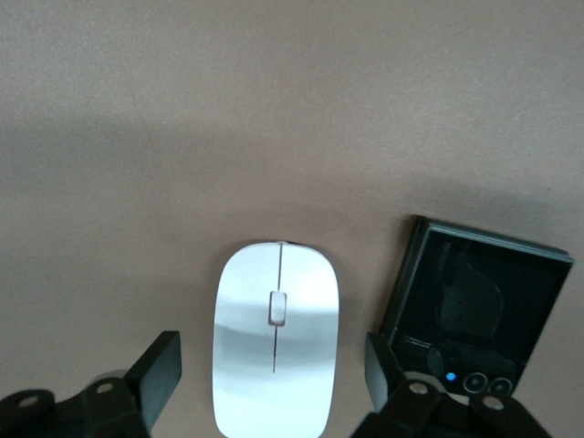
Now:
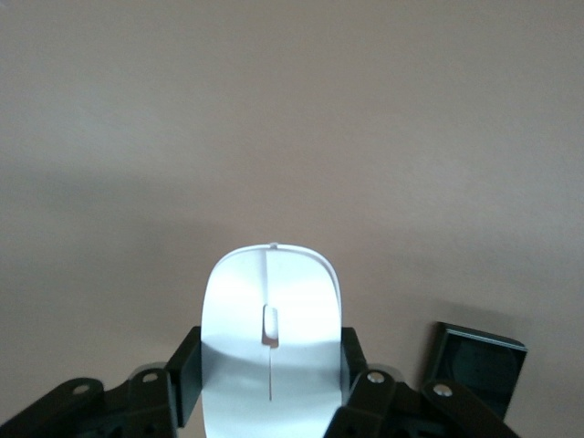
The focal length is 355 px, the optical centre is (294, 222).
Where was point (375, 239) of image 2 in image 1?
[291, 50]
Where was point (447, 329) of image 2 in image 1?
[431, 226]
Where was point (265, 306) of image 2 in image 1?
moved
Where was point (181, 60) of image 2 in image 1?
out of view
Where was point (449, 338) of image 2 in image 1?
[431, 236]
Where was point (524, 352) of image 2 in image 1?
[568, 264]
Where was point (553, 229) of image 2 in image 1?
out of view
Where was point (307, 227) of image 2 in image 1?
[152, 26]
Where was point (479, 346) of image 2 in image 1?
[486, 255]
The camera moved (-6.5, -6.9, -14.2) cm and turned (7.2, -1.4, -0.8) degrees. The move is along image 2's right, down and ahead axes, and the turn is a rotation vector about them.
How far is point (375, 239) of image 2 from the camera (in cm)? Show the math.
Same point in image 1: (291, 50)
Lens distortion: small
Without the rotation = (291, 50) rotated by (-7.2, 1.4, 0.8) degrees = (302, 102)
Shift in y = 102 - 239 = -137 px
Pixels from centre = 102 - 222 = -120 px
Depth = (focal length * move down - pixels from centre * move ahead) / shift = (355 * (-6.9) - (-120) * (-14.2)) / (-137) = (-2449.5 - 1704) / (-137) = -4153.5 / (-137) = 30.3 cm
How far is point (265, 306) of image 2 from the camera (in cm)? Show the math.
Same point in image 1: it moved, so can't triangulate
Depth: about 14.2 cm
